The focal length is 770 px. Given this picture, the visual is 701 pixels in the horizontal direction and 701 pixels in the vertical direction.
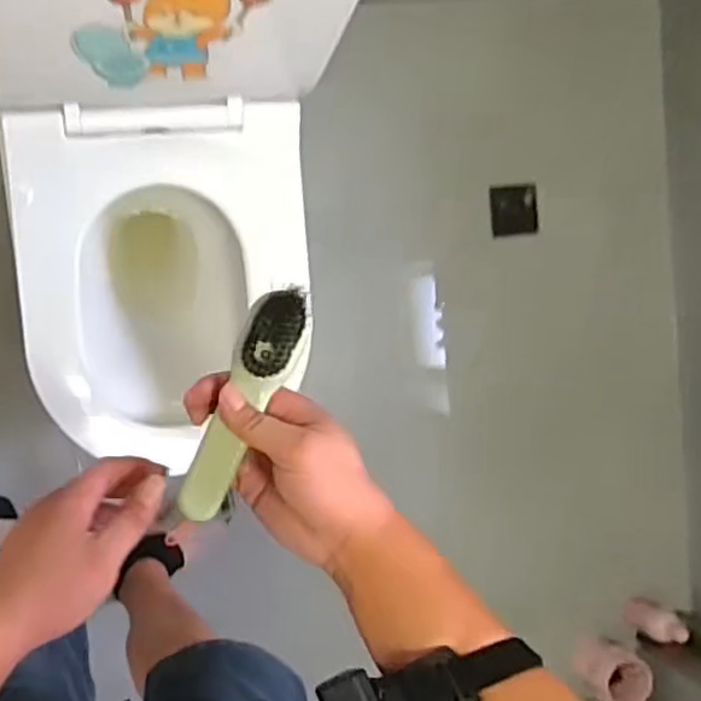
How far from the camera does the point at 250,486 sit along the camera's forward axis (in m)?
0.55

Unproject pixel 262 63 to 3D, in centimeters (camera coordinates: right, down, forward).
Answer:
(-12.3, -36.8, 100.2)

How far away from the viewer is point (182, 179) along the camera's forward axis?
0.97 metres

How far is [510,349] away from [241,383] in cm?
132.3

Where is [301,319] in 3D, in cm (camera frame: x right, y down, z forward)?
(-3.7, -2.0, 51.1)

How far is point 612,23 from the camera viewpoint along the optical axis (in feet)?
5.39

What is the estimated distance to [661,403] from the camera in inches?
68.53

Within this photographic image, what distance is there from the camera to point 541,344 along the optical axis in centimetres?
176.7

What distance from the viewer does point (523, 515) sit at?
1.81 m

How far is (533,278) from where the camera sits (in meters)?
1.75

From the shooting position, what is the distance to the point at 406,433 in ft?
6.04

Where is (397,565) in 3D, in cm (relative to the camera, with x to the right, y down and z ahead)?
(2.4, 13.4, 48.9)

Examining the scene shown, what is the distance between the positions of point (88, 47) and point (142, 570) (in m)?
0.85

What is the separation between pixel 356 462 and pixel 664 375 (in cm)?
137.5

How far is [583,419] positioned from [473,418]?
220mm

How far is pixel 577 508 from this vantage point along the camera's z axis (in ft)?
5.84

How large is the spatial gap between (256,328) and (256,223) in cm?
53.0

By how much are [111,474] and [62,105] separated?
21.89 inches
